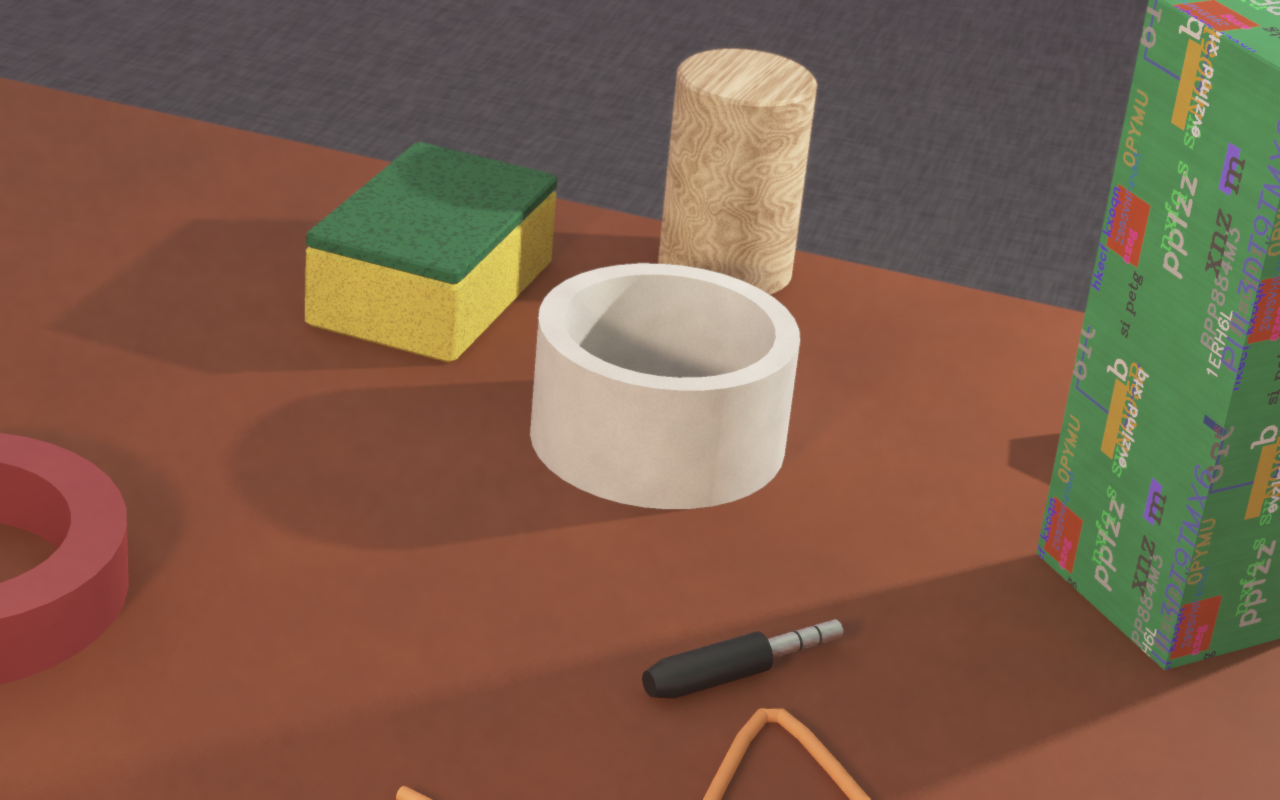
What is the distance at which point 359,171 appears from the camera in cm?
104.4

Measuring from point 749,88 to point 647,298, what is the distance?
0.108 meters

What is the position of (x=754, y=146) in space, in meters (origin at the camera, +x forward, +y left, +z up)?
(0.933, -0.045, 0.099)

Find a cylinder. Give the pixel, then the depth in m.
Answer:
[737,165], 0.937 m

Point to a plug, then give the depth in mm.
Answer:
(730,660), 739 mm

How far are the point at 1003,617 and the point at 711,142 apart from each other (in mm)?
244

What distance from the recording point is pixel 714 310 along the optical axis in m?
0.881

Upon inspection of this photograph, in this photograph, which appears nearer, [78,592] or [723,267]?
[78,592]

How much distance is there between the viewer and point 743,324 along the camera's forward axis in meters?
0.874

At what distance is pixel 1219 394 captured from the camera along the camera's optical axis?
2.375 feet

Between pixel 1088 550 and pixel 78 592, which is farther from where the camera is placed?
pixel 1088 550

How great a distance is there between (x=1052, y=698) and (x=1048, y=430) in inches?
6.67

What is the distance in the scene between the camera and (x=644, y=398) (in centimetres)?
80.8

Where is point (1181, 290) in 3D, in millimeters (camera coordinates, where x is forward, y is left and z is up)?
(732, -166, 34)

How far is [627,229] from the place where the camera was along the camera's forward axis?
1017 mm

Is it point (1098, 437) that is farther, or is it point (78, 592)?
point (1098, 437)

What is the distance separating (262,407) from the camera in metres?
0.866

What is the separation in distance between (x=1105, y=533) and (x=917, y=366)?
0.164 meters

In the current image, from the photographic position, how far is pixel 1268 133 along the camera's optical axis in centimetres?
68.6
